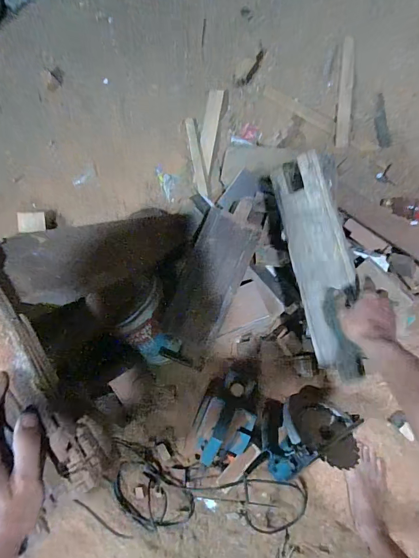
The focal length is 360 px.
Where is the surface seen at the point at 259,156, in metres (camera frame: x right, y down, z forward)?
(0.143, -0.355, 1.027)

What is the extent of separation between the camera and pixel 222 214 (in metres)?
0.843

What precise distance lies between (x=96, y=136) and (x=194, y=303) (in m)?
0.790

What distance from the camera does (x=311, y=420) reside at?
898mm

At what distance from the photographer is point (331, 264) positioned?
68.4 centimetres

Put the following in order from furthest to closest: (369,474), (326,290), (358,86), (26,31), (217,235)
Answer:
(26,31), (358,86), (369,474), (217,235), (326,290)

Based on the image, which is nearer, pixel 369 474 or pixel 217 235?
pixel 217 235

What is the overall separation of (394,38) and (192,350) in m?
1.083

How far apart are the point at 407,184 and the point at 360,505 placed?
2.811 feet

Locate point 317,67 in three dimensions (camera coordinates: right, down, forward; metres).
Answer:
(0.327, -0.641, 1.076)

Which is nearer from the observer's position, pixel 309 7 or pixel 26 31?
pixel 309 7

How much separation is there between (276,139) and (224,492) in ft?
3.331

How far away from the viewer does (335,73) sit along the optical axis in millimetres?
1056

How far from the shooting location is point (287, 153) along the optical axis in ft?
3.386

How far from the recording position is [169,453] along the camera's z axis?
1022 millimetres

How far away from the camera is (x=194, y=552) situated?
1.024 meters

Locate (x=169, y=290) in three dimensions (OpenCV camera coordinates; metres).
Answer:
(-0.096, 0.027, 0.852)

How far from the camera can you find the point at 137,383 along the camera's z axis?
100.2 cm

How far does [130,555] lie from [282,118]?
1.411m

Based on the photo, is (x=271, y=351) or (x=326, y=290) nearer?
(x=326, y=290)

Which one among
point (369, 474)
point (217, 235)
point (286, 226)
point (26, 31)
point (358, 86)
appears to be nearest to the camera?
point (286, 226)

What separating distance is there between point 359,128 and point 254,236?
1.579ft

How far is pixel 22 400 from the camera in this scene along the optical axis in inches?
14.65
